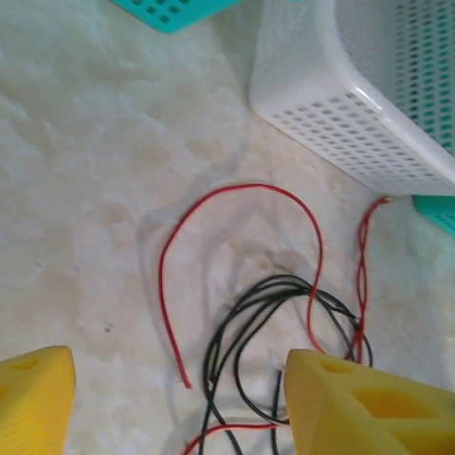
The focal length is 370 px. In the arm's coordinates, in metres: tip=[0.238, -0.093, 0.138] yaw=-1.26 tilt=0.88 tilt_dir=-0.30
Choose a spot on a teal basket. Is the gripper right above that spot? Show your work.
Teal basket: at (169, 16)
Where the gripper would land: (42, 339)
Offset right in the picture ≈ 0.056 m
Offset up in the picture ≈ 0.207 m
Picture right, in the arm's axes = (cos(yaw), sin(yaw)) = (cos(-1.26), sin(-1.26)) = (0.306, -0.952)
Picture up, in the arm's axes = (-sin(yaw), cos(yaw)) = (0.952, 0.306)
Move = offset right × picture right + offset up × picture up = 0.056 × (0.306, -0.952) + 0.207 × (0.952, 0.306) = (0.214, 0.010) m
Goal = tip + move = (0.238, -0.093) + (0.214, 0.010) = (0.452, -0.083) m
Distance to move = √(0.214² + 0.010²) = 0.214 m
Lined up (within 0.02 m)? 0.214 ≥ 0.02, so no
